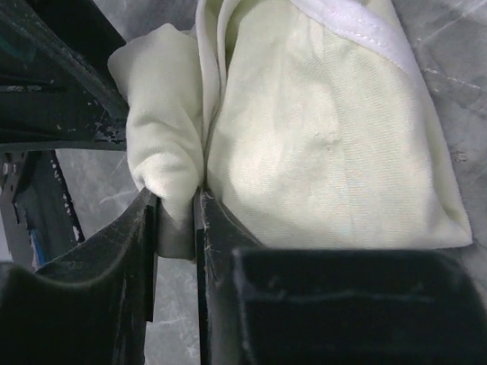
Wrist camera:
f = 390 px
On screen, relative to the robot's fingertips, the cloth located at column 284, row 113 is higher.
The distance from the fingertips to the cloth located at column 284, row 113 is 2.2 inches.
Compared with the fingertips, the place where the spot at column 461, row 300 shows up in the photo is lower.
